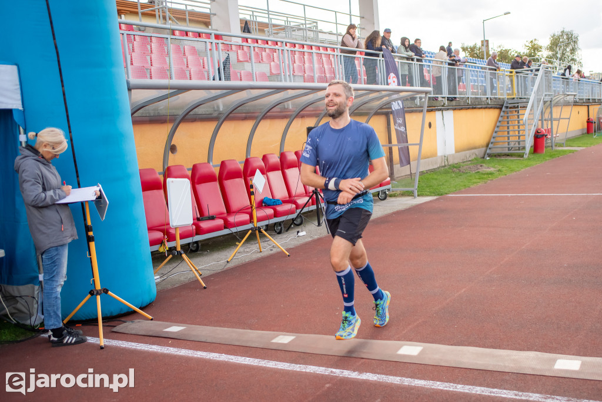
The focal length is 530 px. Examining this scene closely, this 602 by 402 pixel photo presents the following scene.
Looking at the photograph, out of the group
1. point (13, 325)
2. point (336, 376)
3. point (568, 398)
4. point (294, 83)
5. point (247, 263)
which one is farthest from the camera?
point (294, 83)

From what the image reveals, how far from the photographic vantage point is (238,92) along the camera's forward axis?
8.95m

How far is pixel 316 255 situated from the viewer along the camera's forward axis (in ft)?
27.2

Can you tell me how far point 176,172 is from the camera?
900 cm

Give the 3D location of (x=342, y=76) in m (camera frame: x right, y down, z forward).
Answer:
(1.00, -3.00, 12.81)

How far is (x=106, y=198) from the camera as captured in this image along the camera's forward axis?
522cm

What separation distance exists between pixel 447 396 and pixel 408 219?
759cm

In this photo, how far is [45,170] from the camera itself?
197 inches

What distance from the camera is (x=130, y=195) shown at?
19.6 feet

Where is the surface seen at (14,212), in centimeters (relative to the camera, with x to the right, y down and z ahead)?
(-304, 13, 563)

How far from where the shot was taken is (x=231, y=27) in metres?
16.2

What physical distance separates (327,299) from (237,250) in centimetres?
283

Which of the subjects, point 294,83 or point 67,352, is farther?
point 294,83

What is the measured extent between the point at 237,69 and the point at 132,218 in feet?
19.7

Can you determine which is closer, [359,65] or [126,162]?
[126,162]

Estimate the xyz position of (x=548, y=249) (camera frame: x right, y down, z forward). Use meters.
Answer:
(3.45, 0.67, 7.39)

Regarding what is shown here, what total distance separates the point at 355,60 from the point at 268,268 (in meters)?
7.37

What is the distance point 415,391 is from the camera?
3551 mm

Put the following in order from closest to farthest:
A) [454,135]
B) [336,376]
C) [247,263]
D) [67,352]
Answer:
[336,376] → [67,352] → [247,263] → [454,135]

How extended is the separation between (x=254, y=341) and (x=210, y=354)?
0.40 meters

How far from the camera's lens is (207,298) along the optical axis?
251 inches

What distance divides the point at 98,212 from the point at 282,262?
3214 millimetres

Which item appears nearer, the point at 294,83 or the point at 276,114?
the point at 294,83
